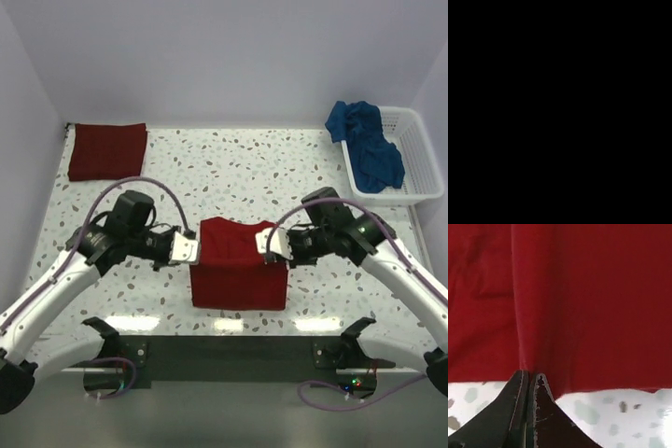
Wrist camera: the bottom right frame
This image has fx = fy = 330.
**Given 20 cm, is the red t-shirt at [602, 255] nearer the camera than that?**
nope

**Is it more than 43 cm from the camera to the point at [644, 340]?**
nope

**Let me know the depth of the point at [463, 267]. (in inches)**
12.6 in from the camera.

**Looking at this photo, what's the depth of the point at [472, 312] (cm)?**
31.5 cm from the camera.

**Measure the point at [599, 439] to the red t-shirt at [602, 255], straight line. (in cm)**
About 16.7 cm apart.

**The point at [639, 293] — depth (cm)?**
Roughly 29.7 cm.

